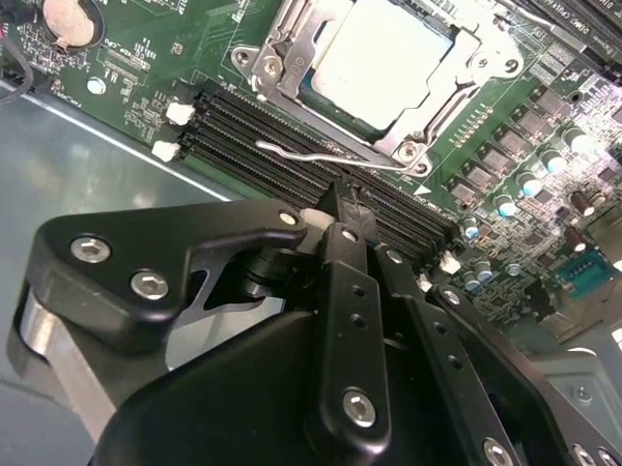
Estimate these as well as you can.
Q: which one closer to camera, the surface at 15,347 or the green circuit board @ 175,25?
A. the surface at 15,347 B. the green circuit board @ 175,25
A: A
